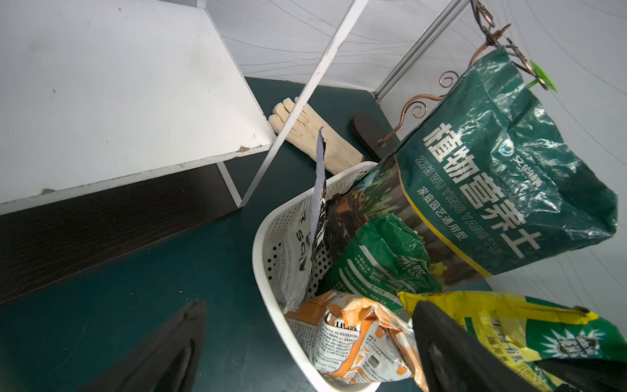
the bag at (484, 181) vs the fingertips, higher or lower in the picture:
Higher.
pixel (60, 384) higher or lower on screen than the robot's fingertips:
Lower.
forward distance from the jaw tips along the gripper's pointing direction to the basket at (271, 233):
0.183 m.
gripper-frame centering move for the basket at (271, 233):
0.054 m left, 0.098 m down.
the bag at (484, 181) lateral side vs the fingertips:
Right.
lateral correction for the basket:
Left.
